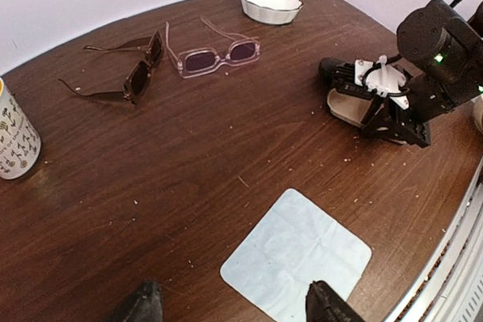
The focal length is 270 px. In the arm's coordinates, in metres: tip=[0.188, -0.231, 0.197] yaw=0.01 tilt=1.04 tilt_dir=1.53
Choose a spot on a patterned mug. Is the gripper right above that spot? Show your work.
Patterned mug: pixel (2, 136)
Going straight down, the gripper lands at: (218, 311)
Gap right in the image: about -0.265 m
Gap up in the image: about 0.145 m
Image right, in the arm's axes = (cos(yaw), sin(yaw)) = (cos(0.01), sin(0.01)) = (1.000, 0.010)
Image up, in the arm's axes = (-sin(yaw), cos(yaw)) = (-0.010, 1.000)
Move = gap right * image right + gap up * image up = -0.265 * (1.000, 0.010) + 0.145 * (-0.010, 1.000) = (-0.266, 0.142) m
New position = tip + move = (0.188, -0.231) + (-0.266, 0.142) = (-0.078, -0.089) m
Length of the move = sqrt((-0.266)^2 + 0.142^2) = 0.302 m
Lined up (within 0.02 m)? 0.302 >= 0.02, so no
